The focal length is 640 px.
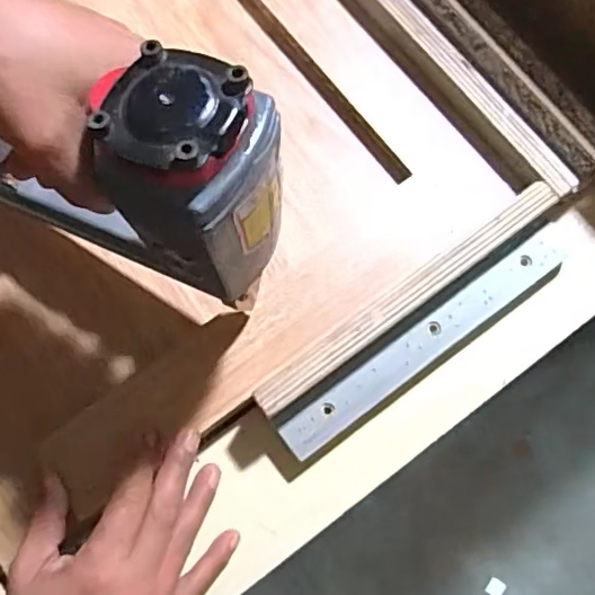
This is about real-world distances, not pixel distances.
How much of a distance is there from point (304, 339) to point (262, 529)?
0.116 m

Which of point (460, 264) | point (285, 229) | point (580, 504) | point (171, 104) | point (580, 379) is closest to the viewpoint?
point (171, 104)

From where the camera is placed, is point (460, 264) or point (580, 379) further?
point (580, 379)

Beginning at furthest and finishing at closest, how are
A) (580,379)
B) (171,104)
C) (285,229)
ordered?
(580,379) → (285,229) → (171,104)

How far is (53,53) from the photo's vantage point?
0.243 m

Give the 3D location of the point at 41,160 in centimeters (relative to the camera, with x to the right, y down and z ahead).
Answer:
(-9.9, -5.3, 24.8)

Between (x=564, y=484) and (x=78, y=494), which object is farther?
(x=564, y=484)

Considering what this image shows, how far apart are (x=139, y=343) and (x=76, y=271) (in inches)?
2.55

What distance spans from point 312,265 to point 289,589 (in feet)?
3.074

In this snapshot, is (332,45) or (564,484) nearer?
(332,45)

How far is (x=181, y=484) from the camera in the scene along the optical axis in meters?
0.351

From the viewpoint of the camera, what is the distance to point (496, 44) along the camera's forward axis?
43.3 centimetres

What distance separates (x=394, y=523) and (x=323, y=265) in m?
0.942

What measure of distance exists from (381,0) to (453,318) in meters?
0.225

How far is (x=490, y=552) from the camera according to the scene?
1117 mm

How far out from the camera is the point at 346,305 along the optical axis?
0.391 m

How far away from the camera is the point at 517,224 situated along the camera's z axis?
15.34 inches

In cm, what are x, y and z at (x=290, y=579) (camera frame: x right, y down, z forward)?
(-1.4, 53.0, 118.6)

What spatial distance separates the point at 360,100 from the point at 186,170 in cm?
25.1

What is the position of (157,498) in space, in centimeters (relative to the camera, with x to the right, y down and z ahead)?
(-7.6, 10.9, 34.2)

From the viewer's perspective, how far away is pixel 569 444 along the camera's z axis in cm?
119.4

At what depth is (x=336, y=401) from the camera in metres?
0.385

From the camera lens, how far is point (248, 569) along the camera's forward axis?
371 mm
